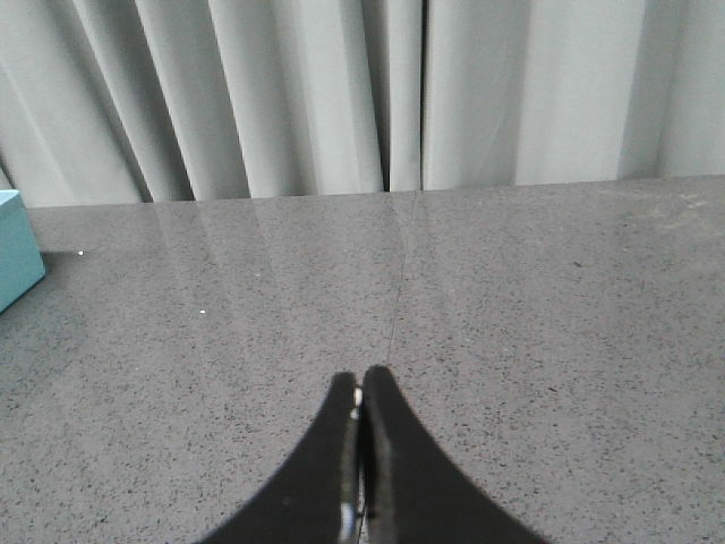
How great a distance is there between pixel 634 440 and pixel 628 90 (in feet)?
1.384

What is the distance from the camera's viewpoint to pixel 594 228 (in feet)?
1.948

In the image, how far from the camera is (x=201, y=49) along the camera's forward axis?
2.351 feet

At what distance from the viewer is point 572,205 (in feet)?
2.105

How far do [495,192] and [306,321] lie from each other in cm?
32.0

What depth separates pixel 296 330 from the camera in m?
0.503

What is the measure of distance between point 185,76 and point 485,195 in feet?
1.353

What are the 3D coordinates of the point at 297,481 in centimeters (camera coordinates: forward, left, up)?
(7.4, 0.8, -2.9)

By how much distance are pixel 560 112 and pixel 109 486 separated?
0.600m

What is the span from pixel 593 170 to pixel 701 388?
0.364 metres

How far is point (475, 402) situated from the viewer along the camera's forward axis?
403 mm

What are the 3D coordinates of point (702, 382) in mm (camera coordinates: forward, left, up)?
(394, -241, -87)

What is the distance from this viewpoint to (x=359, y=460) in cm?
8.4

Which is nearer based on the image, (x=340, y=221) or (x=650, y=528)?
(x=650, y=528)

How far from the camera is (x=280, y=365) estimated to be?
0.464 metres

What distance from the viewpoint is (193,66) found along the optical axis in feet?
2.369

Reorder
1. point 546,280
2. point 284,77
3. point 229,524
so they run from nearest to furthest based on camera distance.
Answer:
1. point 229,524
2. point 546,280
3. point 284,77

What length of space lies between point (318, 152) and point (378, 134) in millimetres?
84

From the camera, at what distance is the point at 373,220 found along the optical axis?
2.208 feet

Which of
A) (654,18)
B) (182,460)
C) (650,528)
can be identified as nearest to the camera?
(650,528)

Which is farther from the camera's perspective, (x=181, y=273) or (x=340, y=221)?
(x=340, y=221)

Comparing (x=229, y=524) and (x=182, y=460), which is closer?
(x=229, y=524)

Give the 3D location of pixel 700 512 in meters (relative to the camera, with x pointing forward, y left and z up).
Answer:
(0.312, -0.190, -0.141)
